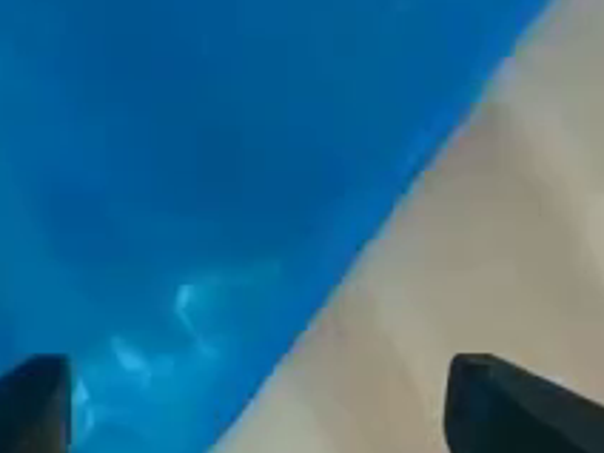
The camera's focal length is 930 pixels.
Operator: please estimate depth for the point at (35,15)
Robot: 0.210 m.
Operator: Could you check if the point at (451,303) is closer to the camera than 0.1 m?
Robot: No.
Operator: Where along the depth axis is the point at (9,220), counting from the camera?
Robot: 0.234 m.
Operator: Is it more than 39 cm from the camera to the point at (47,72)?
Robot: No.
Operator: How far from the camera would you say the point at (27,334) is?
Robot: 0.244 m.
